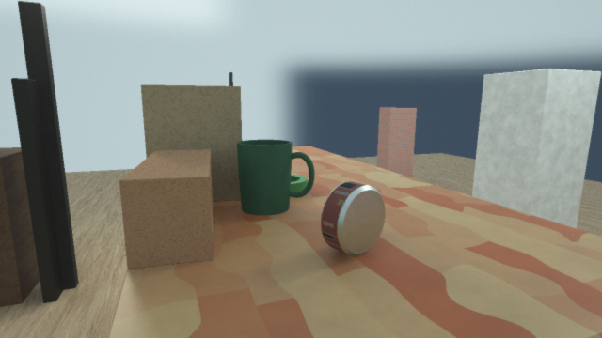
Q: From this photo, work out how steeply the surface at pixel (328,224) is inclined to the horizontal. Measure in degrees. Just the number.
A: 89
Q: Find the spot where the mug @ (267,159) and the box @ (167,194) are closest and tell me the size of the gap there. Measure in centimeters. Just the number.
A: 4.4
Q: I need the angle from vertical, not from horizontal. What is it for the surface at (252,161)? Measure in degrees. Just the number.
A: 2
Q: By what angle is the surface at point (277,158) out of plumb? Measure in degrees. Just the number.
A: 2
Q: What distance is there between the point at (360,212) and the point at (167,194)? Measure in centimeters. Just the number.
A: 21.4
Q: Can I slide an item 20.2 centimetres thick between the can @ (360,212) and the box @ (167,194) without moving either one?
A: no
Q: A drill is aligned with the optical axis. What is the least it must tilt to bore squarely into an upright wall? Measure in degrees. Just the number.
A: 11
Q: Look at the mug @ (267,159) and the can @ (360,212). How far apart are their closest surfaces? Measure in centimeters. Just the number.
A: 13.5
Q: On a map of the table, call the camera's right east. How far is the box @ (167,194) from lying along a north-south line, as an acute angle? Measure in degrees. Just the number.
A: 14
